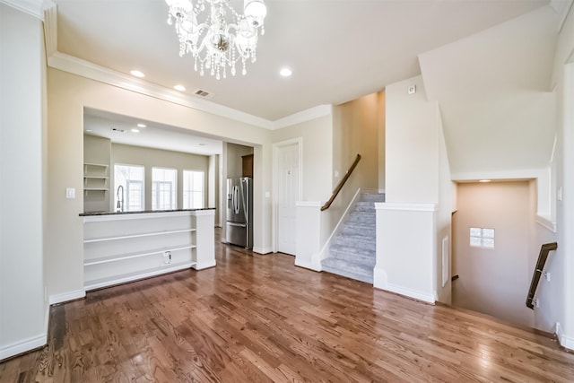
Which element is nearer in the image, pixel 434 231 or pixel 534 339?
pixel 534 339

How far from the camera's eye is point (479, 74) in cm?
244

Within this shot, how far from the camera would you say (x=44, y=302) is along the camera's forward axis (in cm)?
201

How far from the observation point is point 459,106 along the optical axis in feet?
9.11

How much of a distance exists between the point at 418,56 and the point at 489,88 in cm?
84

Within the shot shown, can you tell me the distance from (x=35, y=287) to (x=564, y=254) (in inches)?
168

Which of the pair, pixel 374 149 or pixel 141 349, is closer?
pixel 141 349

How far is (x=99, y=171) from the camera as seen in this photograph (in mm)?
6008

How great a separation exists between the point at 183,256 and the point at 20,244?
2164 millimetres

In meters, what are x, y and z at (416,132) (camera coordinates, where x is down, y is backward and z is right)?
(-0.78, -3.01, 1.70)

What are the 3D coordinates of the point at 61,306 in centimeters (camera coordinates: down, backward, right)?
(127, -254, -249)

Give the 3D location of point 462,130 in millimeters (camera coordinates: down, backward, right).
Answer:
(-797, -3002, 2291)

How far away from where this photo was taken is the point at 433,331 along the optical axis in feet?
6.91

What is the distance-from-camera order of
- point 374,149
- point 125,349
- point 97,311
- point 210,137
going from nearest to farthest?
point 125,349
point 97,311
point 210,137
point 374,149

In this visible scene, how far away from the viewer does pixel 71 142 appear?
267cm

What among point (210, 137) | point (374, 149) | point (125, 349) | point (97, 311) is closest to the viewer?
point (125, 349)

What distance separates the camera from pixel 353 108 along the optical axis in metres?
4.61

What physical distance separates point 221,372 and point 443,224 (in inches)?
125

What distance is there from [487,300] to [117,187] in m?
9.52

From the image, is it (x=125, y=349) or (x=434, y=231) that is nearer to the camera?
(x=125, y=349)

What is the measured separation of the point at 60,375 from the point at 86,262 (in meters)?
1.68

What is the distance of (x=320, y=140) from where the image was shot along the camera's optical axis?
419 centimetres

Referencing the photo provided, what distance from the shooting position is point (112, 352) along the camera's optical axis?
5.99 feet
